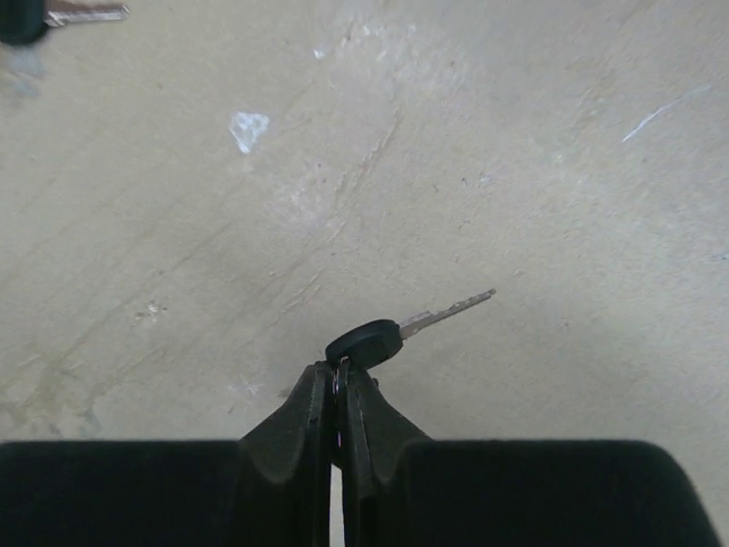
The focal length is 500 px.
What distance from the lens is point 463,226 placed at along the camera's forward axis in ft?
0.643

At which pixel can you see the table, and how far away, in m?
(535, 171), 0.194 m

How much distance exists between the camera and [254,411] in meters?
0.202

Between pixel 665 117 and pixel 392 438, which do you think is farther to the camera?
pixel 665 117

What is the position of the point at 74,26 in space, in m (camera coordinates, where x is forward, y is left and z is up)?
(0.211, 0.128, 0.109)

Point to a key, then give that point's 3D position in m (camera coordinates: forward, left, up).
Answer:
[367,342], at (0.145, -0.001, -0.020)

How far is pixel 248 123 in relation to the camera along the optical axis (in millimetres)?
204

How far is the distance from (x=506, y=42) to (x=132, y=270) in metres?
0.179

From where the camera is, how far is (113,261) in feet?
0.684

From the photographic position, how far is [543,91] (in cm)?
19.4

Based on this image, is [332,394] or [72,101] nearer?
[332,394]

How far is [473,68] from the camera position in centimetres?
19.7

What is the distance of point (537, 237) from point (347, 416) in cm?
12.5

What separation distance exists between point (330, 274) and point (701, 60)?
0.529ft

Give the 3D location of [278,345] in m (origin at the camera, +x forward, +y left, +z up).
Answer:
(0.202, 0.036, -0.030)

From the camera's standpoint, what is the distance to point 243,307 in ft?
0.667

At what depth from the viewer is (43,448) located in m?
0.033

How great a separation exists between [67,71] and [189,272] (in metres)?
0.106
